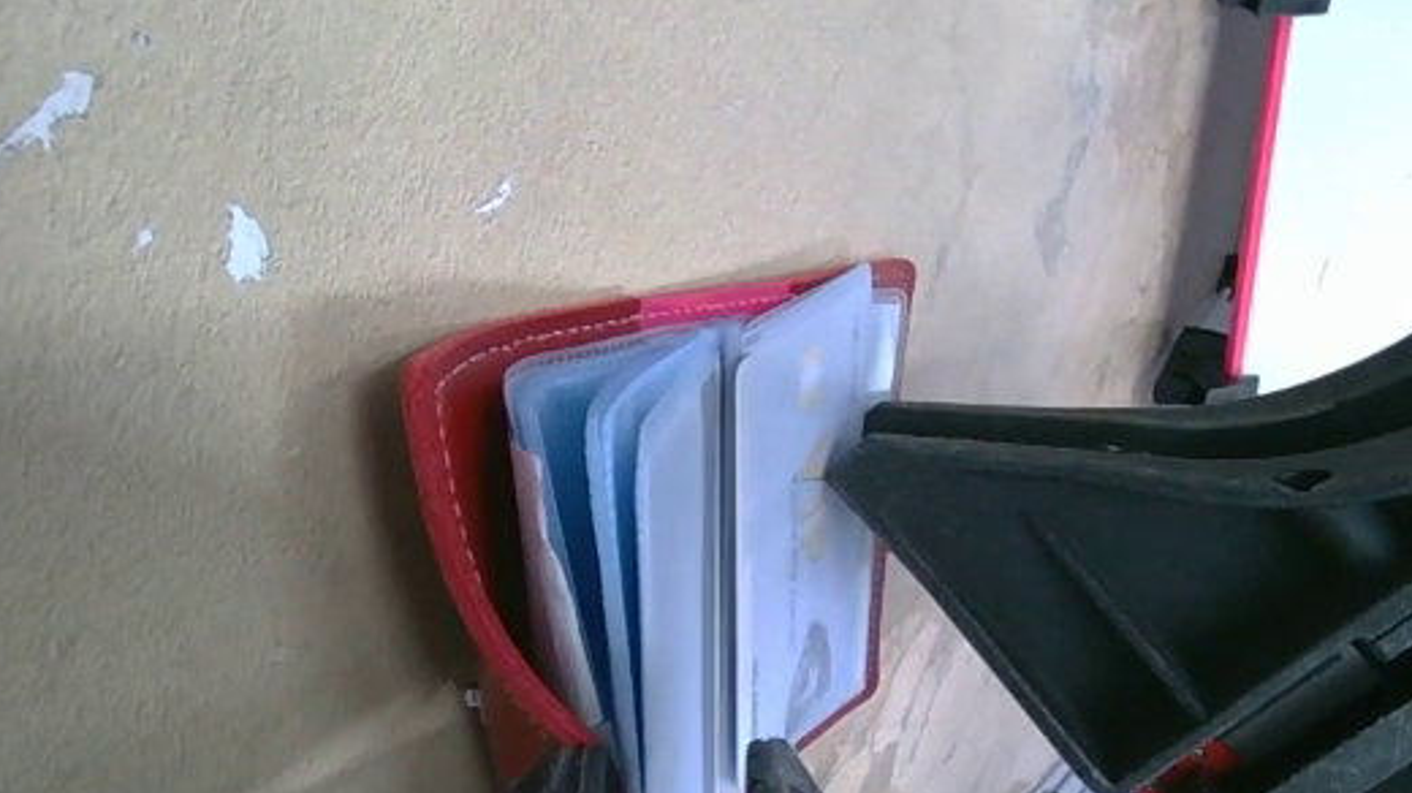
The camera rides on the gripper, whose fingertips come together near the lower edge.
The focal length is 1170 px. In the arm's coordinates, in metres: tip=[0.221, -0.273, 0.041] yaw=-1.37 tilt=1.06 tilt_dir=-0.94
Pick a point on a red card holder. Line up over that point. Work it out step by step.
Red card holder: at (457, 416)
Going straight down, the gripper lands at: (480, 692)
Error right in the picture ~ -0.004 m
Error up in the picture ~ 0.043 m
Picture right, in the arm's axes = (cos(yaw), sin(yaw)) = (cos(-1.37), sin(-1.37)) = (0.199, -0.980)
Picture up, in the arm's axes = (-sin(yaw), cos(yaw)) = (0.980, 0.199)
Move = error right * picture right + error up * picture up = -0.004 * (0.199, -0.980) + 0.043 * (0.980, 0.199) = (0.041, 0.012) m
Goal = tip + move = (0.221, -0.273) + (0.041, 0.012) = (0.262, -0.261) m
Distance to move = sqrt(0.041**2 + 0.012**2) = 0.043 m
Lined up before moving (within 0.02 m)? 0.043 >= 0.02, so no
